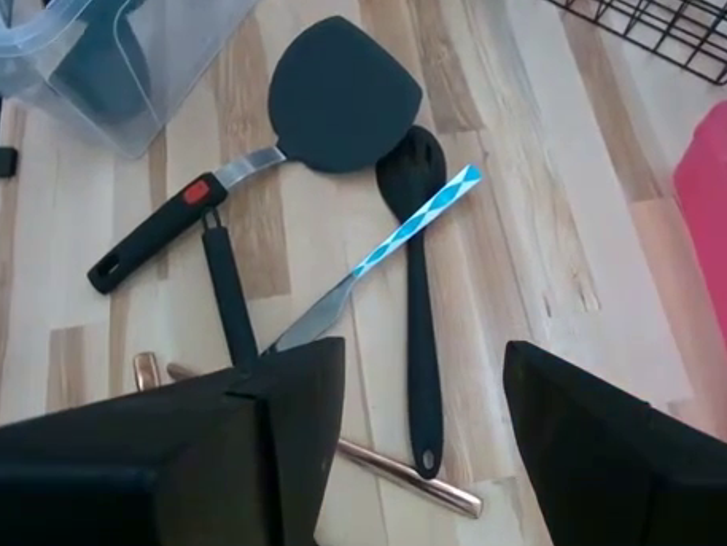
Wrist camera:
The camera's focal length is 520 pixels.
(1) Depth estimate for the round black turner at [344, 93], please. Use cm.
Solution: Its depth is about 40.4 centimetres.
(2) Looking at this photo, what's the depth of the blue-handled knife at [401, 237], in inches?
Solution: About 14.6 inches from the camera.
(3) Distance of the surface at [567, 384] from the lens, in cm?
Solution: Close to 8.1 centimetres.
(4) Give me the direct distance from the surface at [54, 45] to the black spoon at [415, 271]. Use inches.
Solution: About 10.3 inches, straight-line.
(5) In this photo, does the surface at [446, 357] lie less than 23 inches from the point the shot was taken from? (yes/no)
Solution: yes
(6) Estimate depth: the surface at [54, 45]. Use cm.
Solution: The depth is 29.8 centimetres.
